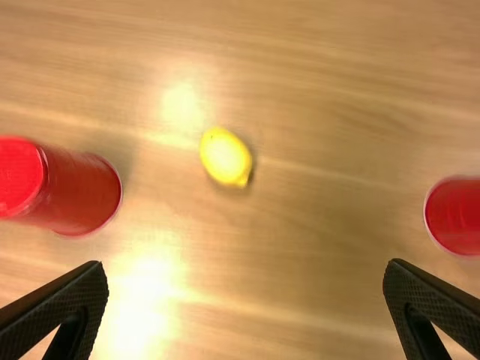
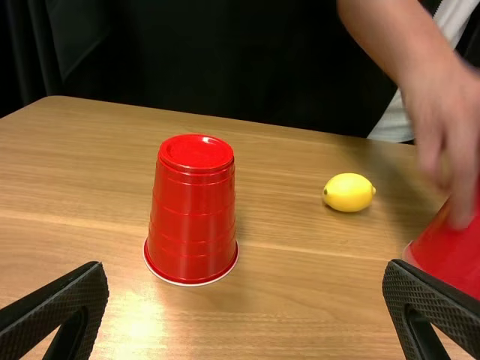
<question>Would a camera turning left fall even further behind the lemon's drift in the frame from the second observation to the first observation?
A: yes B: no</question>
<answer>B</answer>
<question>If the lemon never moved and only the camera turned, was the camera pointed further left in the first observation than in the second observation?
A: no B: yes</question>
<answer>A</answer>
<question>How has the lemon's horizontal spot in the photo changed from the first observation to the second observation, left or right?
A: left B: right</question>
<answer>B</answer>
